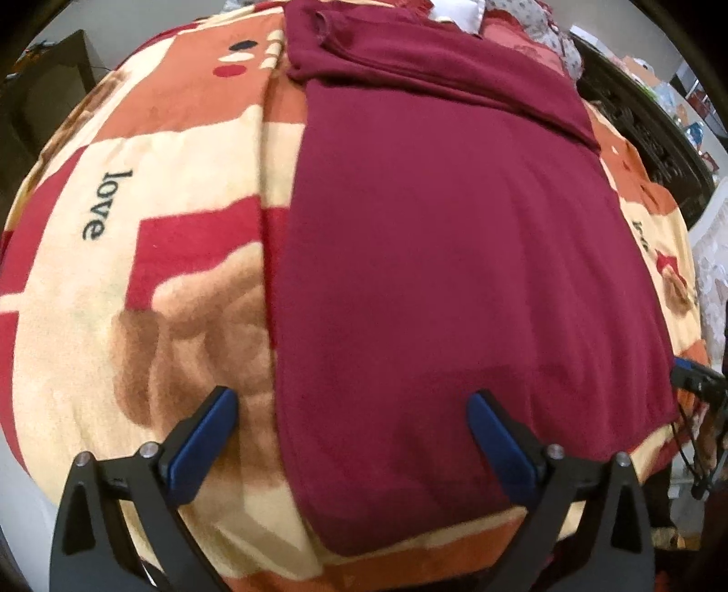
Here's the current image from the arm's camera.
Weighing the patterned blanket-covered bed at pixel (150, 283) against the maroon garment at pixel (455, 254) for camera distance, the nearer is the patterned blanket-covered bed.
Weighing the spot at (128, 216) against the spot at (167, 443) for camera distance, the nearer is the spot at (167, 443).
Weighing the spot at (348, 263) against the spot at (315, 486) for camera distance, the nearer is the spot at (315, 486).
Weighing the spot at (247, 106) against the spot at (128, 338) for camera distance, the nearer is the spot at (128, 338).
